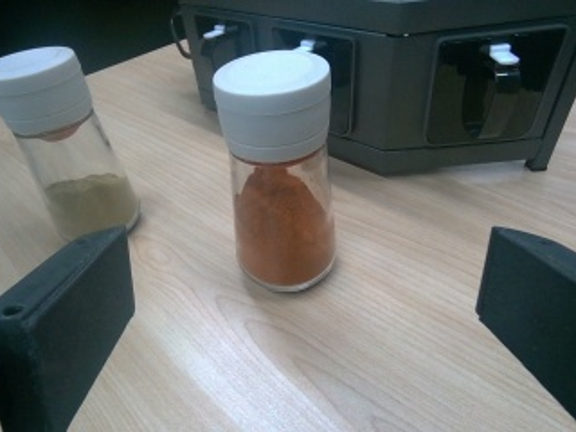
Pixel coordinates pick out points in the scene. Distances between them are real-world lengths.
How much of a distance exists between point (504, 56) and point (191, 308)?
10.58 inches

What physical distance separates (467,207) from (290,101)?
0.202 m

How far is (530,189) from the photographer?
12.89 inches

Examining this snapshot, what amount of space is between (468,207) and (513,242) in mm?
247

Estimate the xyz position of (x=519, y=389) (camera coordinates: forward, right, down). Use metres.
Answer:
(0.206, 0.119, 0.089)

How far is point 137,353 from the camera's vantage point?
0.237 m

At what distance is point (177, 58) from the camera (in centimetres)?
66.8

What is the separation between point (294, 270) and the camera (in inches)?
9.68

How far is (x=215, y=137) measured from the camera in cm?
44.0

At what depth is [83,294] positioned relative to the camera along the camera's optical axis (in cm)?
7.2

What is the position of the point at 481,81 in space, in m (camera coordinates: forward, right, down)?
(0.293, 0.141, -0.098)

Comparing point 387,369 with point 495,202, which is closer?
point 387,369

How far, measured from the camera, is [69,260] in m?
0.075

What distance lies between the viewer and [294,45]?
33.4 centimetres

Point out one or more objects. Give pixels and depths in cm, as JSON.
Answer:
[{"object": "orange jar", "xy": [281, 180], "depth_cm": 20.8}, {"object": "pale jar", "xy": [63, 144], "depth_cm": 25.3}]

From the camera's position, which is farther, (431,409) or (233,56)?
(233,56)

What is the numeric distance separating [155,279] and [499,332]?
239mm
